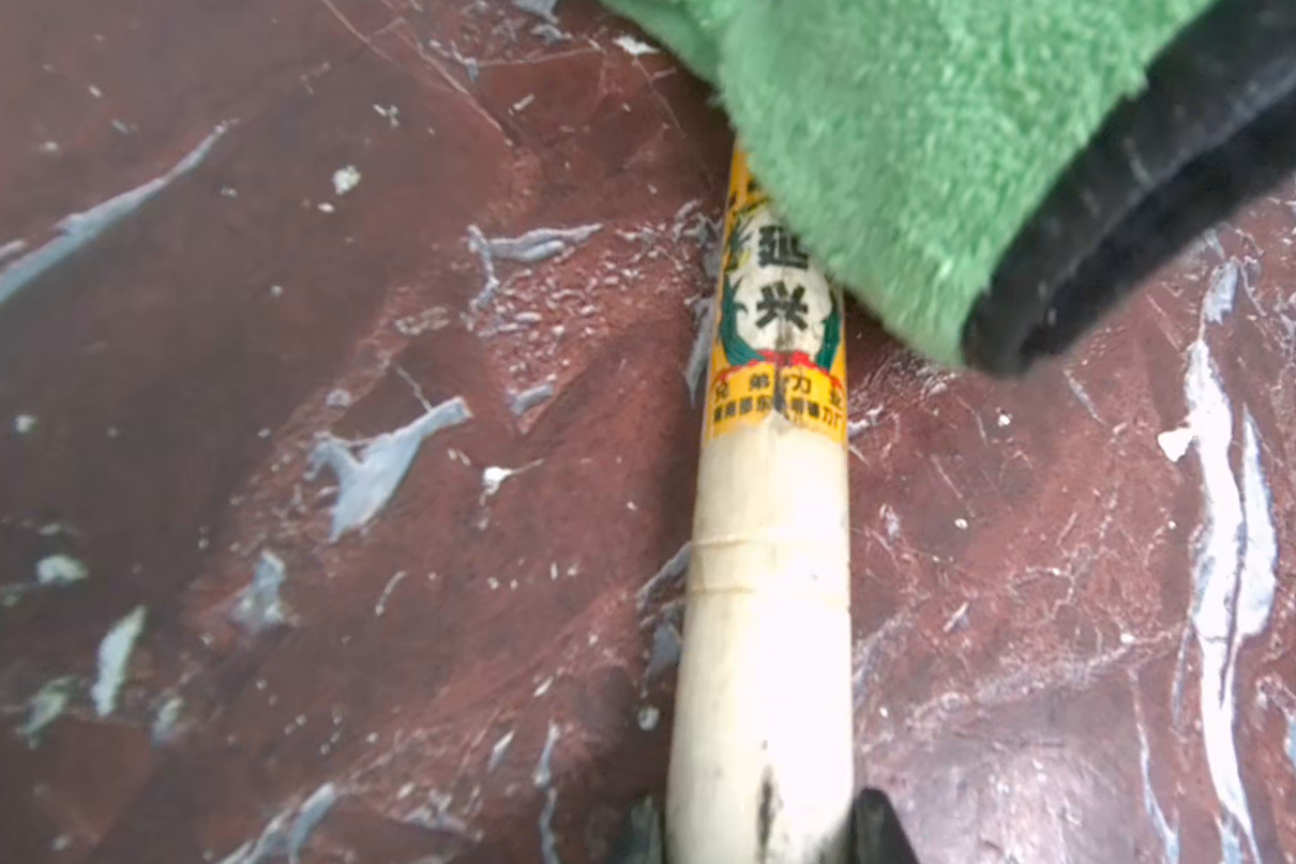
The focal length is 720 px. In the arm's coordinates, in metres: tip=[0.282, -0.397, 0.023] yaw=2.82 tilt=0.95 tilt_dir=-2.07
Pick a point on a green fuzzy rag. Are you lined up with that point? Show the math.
Green fuzzy rag: pixel (1010, 105)
Going straight down, the gripper lands at: (757, 820)
Offset right in the picture ≈ 0.019 m
Offset up in the picture ≈ 0.071 m
Picture right, in the arm's axes = (cos(yaw), sin(yaw)) = (cos(2.82), sin(2.82)) = (-0.949, 0.316)
Picture up, in the arm's axes = (-sin(yaw), cos(yaw)) = (-0.316, -0.949)
Move = offset right × picture right + offset up × picture up = 0.019 × (-0.949, 0.316) + 0.071 × (-0.316, -0.949) = (-0.040, -0.061) m
New position = tip + move = (0.282, -0.397) + (-0.040, -0.061) = (0.242, -0.458) m
Distance to move = √((-0.040)² + (-0.061)²) = 0.073 m
Lined up (within 0.02 m)? 0.073 ≥ 0.02, so no
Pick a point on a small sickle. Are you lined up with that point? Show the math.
Small sickle: pixel (759, 618)
Going straight down, the gripper lands at: (757, 820)
Offset right in the picture ≈ -0.003 m
Offset up in the picture ≈ 0.021 m
Picture right, in the arm's axes = (cos(yaw), sin(yaw)) = (cos(2.82), sin(2.82)) = (-0.949, 0.316)
Picture up, in the arm's axes = (-sin(yaw), cos(yaw)) = (-0.316, -0.949)
Move = offset right × picture right + offset up × picture up = -0.003 × (-0.949, 0.316) + 0.021 × (-0.316, -0.949) = (-0.004, -0.021) m
New position = tip + move = (0.282, -0.397) + (-0.004, -0.021) = (0.278, -0.418) m
Distance to move = √((-0.004)² + (-0.021)²) = 0.021 m
Lined up (within 0.02 m)? 0.021 ≥ 0.02, so no
